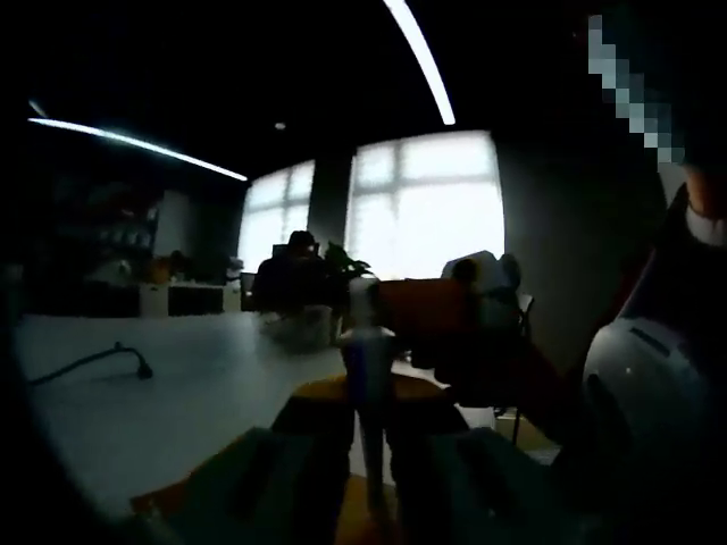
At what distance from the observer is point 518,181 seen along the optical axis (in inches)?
80.98

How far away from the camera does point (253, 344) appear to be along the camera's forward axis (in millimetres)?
667

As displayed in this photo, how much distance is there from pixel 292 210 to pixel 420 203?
80.52 inches

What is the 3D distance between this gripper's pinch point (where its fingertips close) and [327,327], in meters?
0.647

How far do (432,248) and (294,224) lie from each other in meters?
2.129

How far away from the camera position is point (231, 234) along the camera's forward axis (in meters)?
4.322

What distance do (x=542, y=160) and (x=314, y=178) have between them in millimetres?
3139

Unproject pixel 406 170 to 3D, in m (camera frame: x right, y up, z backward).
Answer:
(0.432, 1.226, -2.728)

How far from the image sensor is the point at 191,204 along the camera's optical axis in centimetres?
393.0

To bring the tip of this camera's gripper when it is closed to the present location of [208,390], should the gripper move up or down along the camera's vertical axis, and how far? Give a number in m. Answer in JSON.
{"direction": "down", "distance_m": 0.173}

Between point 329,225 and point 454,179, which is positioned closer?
point 454,179

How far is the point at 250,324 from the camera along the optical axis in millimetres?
948

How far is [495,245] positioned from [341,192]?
2083 millimetres

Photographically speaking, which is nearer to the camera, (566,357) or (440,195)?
(566,357)

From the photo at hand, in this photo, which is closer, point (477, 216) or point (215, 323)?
point (215, 323)

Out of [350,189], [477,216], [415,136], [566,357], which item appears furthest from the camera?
[350,189]

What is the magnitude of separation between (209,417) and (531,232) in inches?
102.24

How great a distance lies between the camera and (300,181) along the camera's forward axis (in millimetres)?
3549

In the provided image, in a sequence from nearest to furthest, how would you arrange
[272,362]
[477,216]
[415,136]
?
[272,362] < [477,216] < [415,136]

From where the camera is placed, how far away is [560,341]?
168.4 centimetres

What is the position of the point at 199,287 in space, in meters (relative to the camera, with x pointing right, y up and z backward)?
(-2.435, -0.243, -2.745)

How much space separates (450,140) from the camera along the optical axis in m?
2.486

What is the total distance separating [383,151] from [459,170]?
1066 mm

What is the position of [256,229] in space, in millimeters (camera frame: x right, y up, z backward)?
(-2118, 754, -4005)

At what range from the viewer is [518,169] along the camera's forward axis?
2.052 meters

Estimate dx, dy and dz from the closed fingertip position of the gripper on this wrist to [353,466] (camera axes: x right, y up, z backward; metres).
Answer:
(-0.018, -0.186, -0.092)

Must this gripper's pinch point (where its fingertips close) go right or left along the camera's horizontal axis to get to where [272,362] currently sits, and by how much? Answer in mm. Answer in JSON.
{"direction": "left", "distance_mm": 251}
